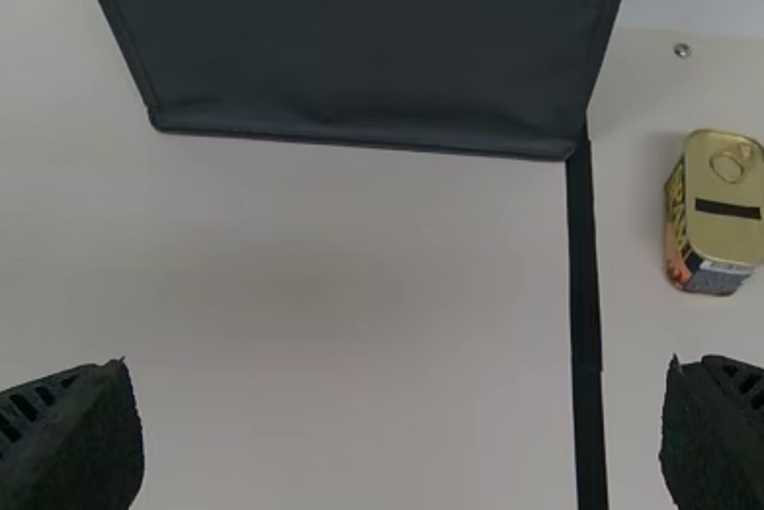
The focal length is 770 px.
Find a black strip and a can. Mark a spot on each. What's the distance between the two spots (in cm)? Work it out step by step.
Black strip: at (583, 258), depth ≈ 50.9 cm
Can: at (718, 200), depth ≈ 48.1 cm
Offset in the image plane ≈ 8.8 cm
Depth offset = 50.9 - 48.1 = 2.8 cm
Distance = sqrt(offset in the image plane^2 + depth offset^2) = sqrt(8.8^2 + 2.8^2) = 9.2 cm
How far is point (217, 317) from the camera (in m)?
0.47
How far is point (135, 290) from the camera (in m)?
0.48
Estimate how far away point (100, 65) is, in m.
0.55
